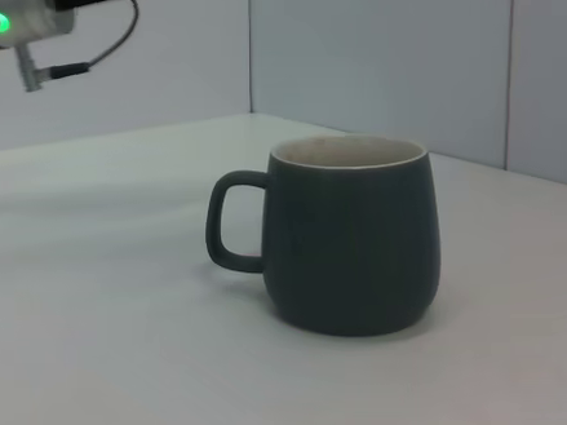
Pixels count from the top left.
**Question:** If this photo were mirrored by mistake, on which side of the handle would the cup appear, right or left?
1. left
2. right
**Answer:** 1

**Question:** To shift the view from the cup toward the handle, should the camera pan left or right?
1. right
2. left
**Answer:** 2

